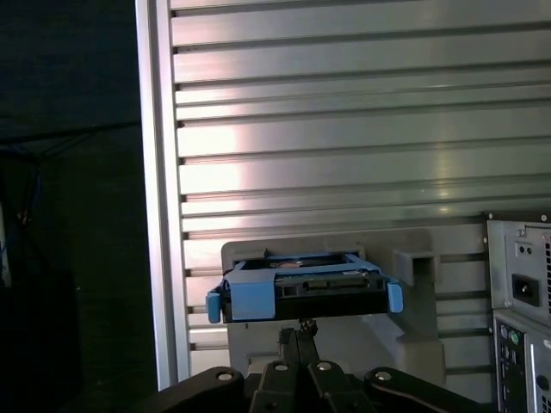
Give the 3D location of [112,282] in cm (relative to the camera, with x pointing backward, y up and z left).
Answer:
(-117.5, -25.1, 56.7)

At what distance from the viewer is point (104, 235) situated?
117.7cm

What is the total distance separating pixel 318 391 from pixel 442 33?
384 millimetres

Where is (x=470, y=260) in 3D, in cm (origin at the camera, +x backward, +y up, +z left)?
(-35.5, -5.3, -20.5)

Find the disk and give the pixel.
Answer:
[301,288]

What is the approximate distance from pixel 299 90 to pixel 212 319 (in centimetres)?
25.6

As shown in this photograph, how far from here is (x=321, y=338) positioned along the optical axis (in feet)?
1.150

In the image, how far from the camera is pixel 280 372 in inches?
4.31

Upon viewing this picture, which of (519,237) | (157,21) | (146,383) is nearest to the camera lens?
(519,237)

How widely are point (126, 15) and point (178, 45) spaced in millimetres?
1078

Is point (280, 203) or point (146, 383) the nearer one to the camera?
point (280, 203)

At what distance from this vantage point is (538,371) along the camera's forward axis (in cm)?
28.7

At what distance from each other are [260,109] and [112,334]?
3.678ft

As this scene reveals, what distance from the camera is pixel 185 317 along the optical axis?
0.362 m

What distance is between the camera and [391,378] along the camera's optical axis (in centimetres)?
10.8

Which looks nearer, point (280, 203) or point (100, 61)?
point (280, 203)

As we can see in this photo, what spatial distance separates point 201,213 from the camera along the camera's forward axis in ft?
1.189

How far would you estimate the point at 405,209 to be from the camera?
1.169 feet
